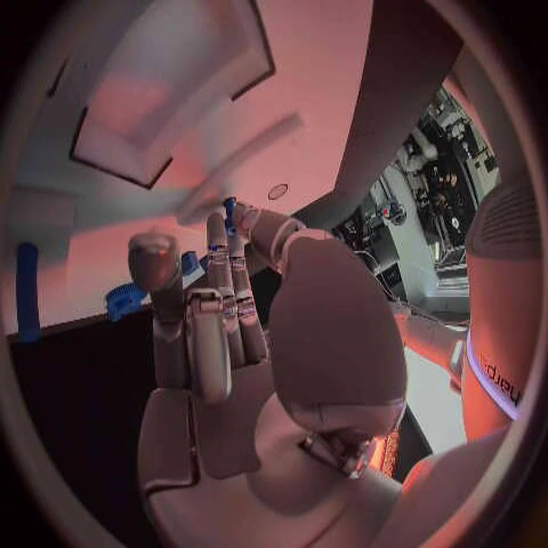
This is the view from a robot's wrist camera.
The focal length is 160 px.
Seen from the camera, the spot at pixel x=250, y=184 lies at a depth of 11.6 cm.
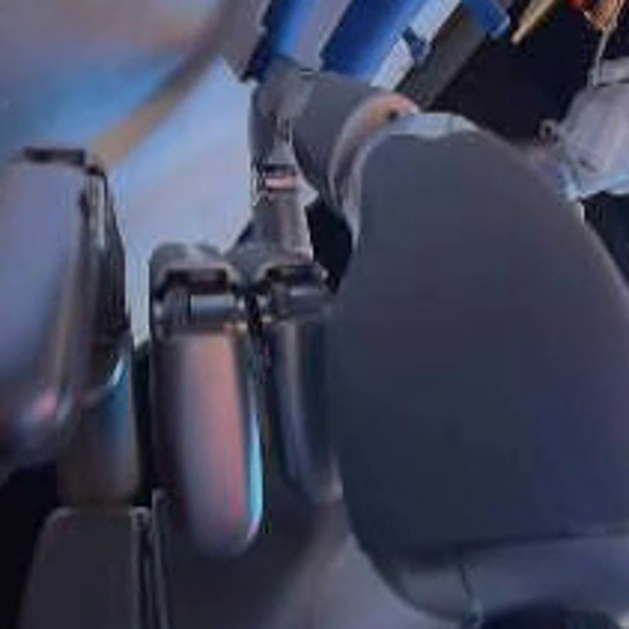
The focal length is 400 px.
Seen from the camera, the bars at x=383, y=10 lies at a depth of 11.7 cm.
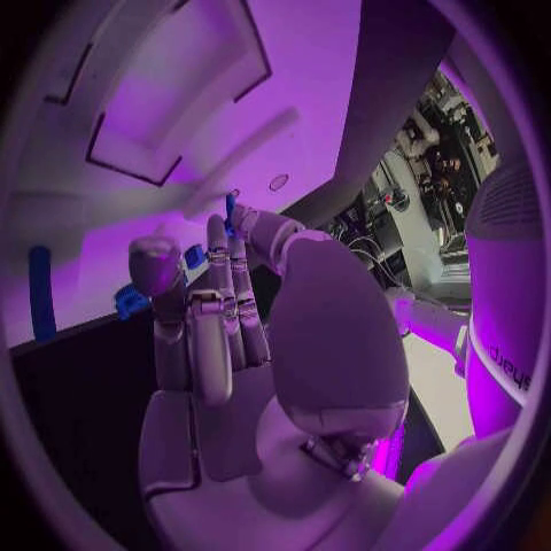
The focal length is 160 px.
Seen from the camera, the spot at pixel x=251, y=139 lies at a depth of 9.0 cm.
